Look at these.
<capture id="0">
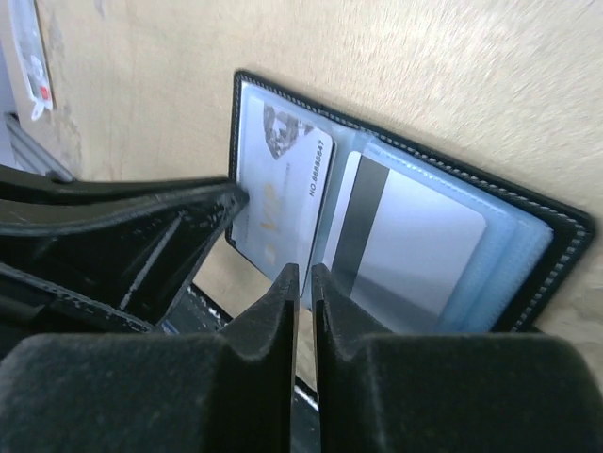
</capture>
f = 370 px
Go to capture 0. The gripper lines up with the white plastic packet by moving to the left.
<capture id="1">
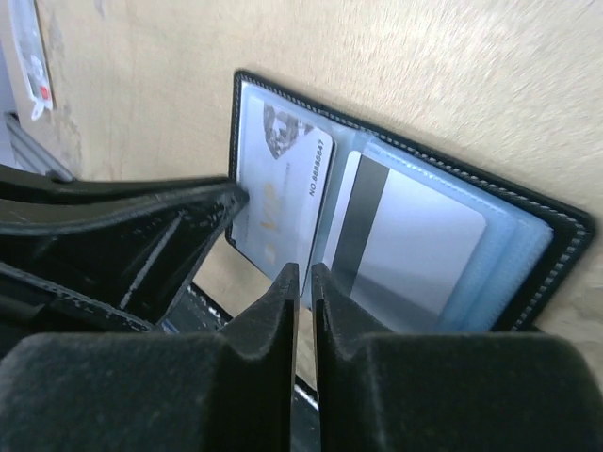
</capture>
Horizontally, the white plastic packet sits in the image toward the left.
